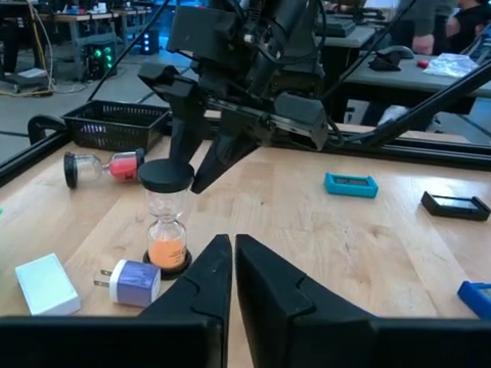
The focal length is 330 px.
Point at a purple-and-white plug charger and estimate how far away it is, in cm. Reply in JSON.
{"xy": [137, 283], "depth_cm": 25.5}
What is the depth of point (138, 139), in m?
0.510
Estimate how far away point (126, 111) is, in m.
0.605
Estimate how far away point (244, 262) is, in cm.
8.8
